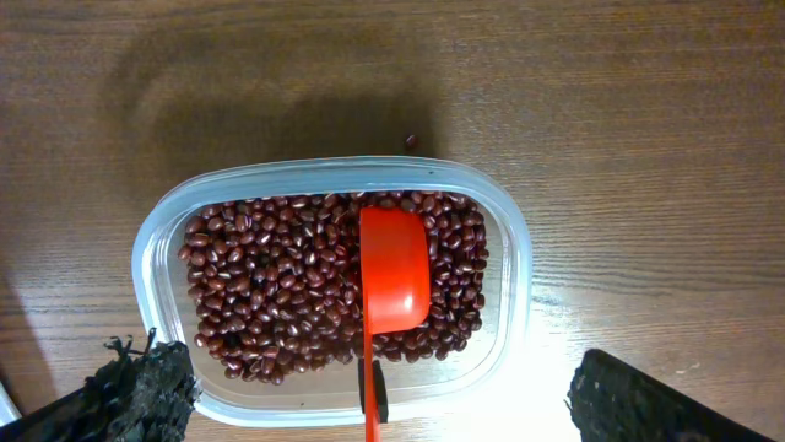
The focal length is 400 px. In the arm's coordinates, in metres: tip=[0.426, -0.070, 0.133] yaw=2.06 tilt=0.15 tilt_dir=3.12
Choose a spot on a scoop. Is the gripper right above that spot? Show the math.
Scoop: at (394, 247)
Going straight down, the gripper lands at: (375, 248)
Offset right in the image ≈ 0.008 m
Offset up in the image ≈ -0.001 m
Image right, in the arm's axes = (cos(yaw), sin(yaw)) = (cos(2.06), sin(2.06)) = (-0.470, 0.883)
Image up, in the arm's axes = (-sin(yaw), cos(yaw)) = (-0.883, -0.470)
Move = offset right * image right + offset up * image up = 0.008 * (-0.470, 0.883) + (-0.001) * (-0.883, -0.470) = (-0.003, 0.008) m
Goal = tip + move = (0.426, -0.070) + (-0.003, 0.008) = (0.423, -0.062) m
Length of the move = sqrt((-0.003)^2 + 0.008^2) = 0.009 m
Lined up (within 0.02 m)? 0.009 < 0.02, so yes
